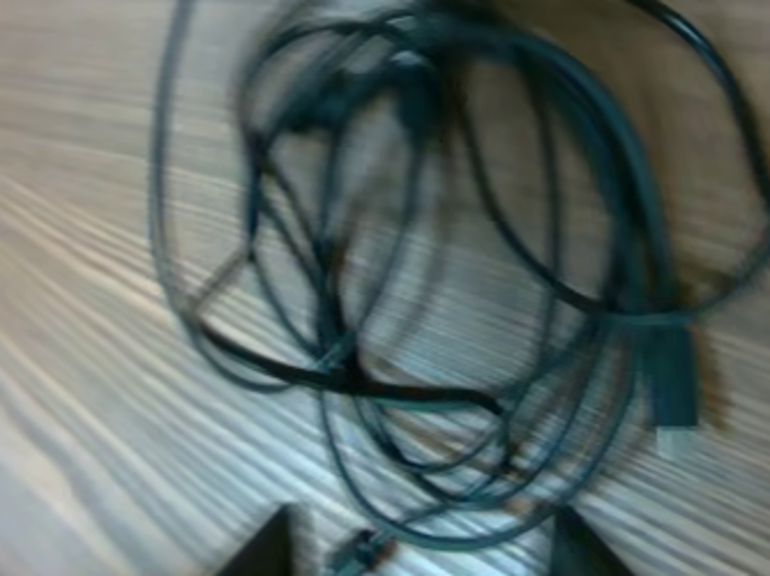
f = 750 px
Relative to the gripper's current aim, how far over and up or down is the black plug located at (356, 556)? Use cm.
2.5 centimeters left / 11.3 centimeters down.

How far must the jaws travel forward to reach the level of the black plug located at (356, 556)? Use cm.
~10.7 centimeters.

